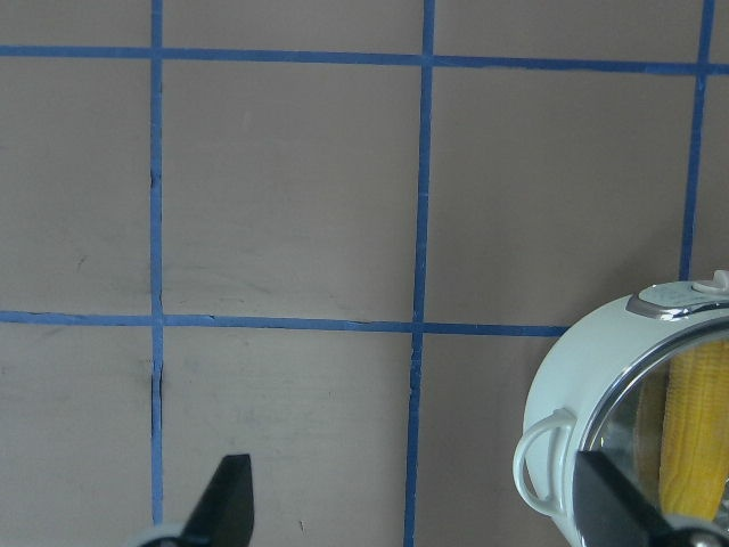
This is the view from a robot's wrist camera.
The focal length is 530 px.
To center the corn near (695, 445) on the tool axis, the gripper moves 23.7 cm right and 9.6 cm down.
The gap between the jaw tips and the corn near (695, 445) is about 34.3 cm.
